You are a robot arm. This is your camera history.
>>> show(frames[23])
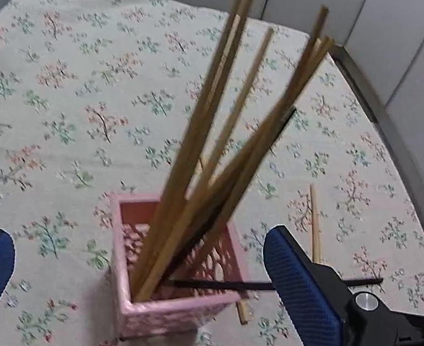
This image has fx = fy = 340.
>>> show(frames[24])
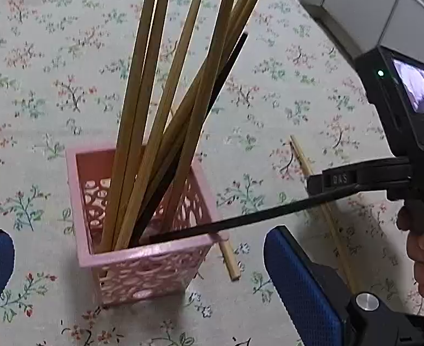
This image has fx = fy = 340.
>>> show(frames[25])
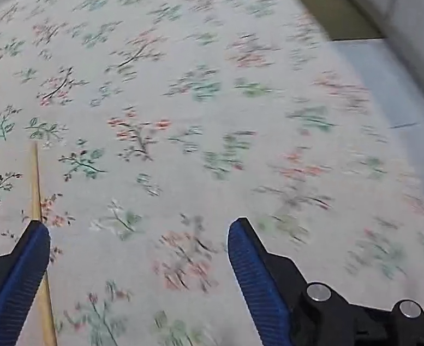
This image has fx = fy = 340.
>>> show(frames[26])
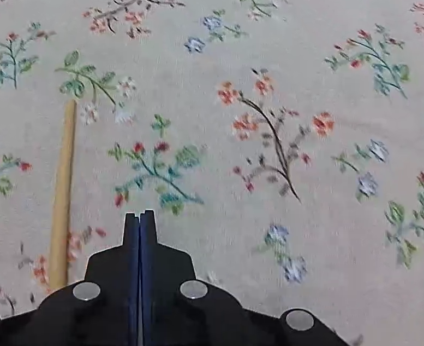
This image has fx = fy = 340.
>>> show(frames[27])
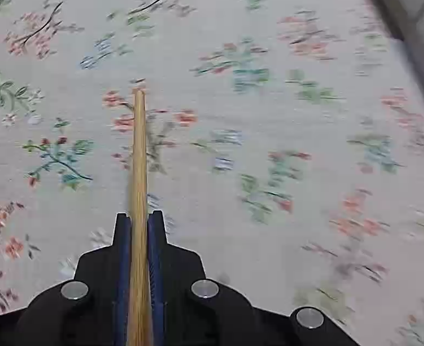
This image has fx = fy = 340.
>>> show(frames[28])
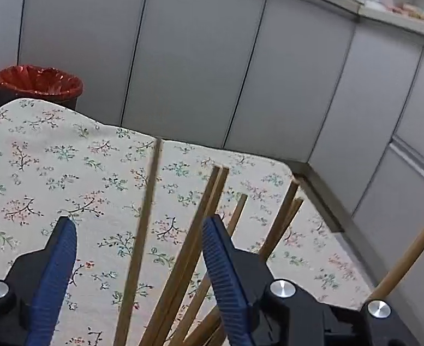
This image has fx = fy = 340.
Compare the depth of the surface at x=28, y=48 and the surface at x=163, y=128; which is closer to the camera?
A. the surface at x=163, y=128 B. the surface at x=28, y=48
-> B.
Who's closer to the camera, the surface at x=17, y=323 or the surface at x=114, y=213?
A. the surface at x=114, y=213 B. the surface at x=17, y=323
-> B.
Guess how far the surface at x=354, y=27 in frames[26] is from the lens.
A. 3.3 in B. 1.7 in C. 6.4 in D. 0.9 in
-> C.
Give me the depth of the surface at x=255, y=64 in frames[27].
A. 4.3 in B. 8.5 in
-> B.
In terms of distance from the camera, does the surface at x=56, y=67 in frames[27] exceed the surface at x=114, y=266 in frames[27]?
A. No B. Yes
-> B.
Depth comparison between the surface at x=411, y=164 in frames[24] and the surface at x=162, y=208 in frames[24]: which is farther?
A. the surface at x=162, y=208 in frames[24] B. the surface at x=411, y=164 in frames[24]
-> A.
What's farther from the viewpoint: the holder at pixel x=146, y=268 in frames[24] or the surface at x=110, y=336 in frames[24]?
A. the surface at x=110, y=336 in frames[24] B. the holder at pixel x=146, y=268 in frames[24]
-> A.
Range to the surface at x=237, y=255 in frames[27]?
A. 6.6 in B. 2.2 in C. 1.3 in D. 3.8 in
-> A.
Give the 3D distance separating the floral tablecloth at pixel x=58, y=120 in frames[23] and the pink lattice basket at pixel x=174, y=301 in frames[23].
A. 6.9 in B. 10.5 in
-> B.
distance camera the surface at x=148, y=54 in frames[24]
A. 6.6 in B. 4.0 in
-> A.
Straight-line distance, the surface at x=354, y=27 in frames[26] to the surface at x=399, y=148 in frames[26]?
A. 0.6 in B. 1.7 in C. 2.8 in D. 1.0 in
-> C.
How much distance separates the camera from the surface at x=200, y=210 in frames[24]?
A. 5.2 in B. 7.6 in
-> B.
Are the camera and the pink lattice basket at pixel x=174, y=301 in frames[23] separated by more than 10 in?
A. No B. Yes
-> A.
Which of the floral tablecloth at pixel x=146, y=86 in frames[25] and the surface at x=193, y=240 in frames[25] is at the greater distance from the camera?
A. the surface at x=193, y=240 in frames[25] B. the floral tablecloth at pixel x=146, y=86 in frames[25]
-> B.
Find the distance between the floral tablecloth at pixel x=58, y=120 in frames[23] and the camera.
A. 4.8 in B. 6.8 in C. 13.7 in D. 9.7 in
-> C.
